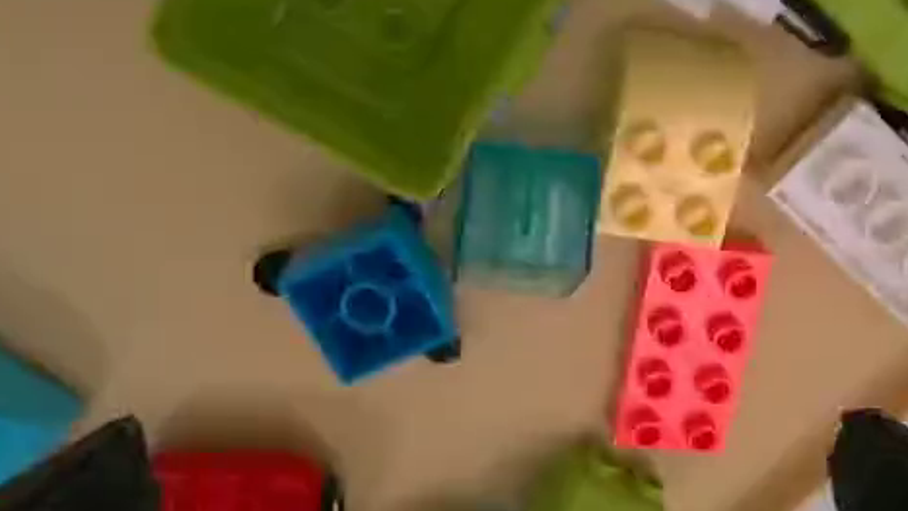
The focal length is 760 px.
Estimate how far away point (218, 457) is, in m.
0.221
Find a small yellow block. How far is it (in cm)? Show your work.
Position in the image: (681, 135)
Edge pixels: (665, 242), (696, 37)
Apparent size = √((696 − 665)² + (242 − 37)²) = 207 px
True size ≈ 5.1 cm
Distance from the camera = focal length × true size / apparent size = 760 × 5.1 / 207 = 18.7 cm
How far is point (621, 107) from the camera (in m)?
0.180
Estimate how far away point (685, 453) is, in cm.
23.2
